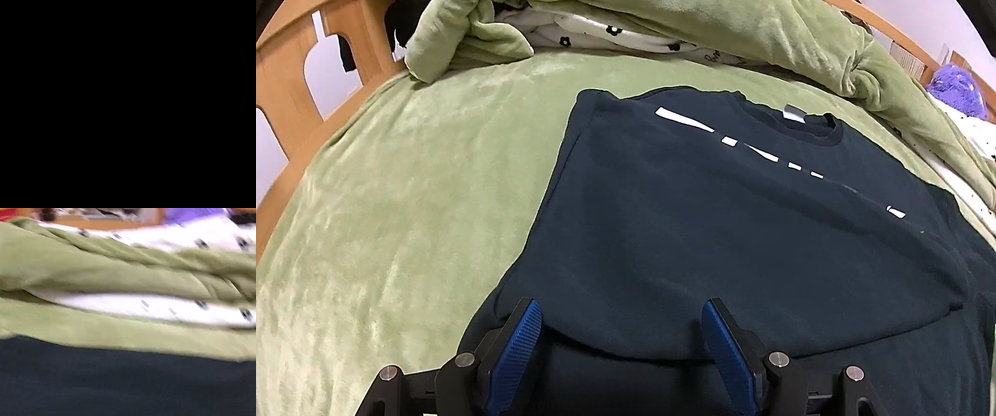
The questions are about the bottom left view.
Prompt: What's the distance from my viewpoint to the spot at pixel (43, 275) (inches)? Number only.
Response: 15.9

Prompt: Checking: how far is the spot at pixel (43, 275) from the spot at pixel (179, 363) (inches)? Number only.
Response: 11.8

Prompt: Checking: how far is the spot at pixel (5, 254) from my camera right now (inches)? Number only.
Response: 16.8

